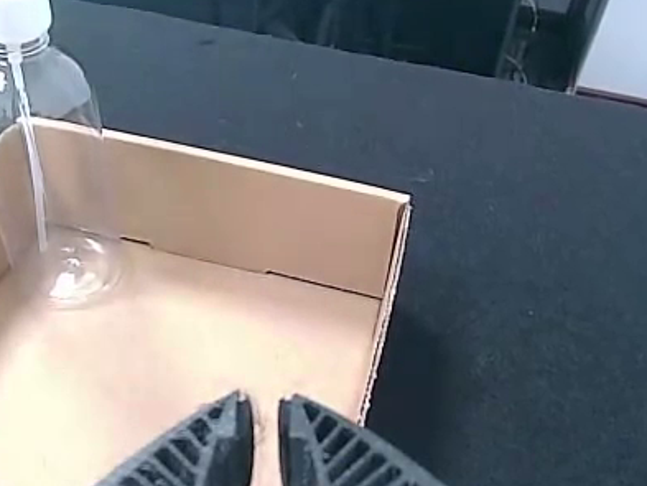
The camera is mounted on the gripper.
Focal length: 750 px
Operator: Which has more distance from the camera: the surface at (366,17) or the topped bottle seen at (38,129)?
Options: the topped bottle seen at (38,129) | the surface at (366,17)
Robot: the surface at (366,17)
